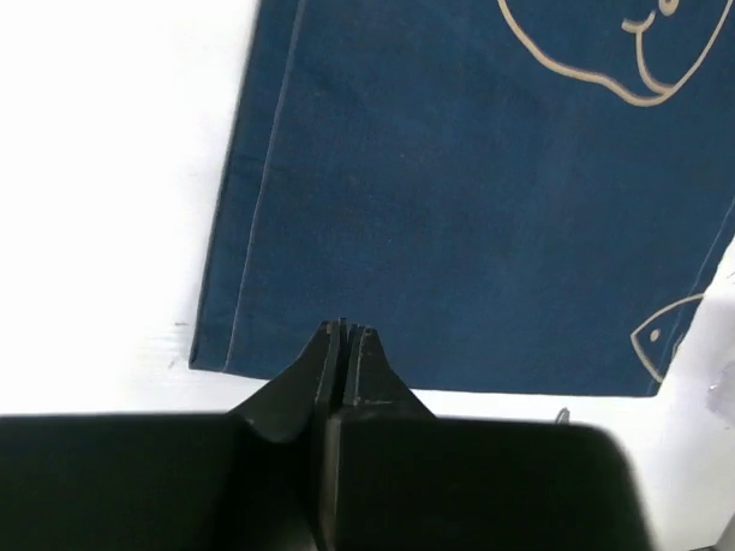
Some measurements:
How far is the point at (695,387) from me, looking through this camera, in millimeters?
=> 517
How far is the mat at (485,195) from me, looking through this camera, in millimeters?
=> 320
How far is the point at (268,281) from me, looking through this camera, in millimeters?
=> 281
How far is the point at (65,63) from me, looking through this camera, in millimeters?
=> 210
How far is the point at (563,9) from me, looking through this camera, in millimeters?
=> 294
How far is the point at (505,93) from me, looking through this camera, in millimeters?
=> 299
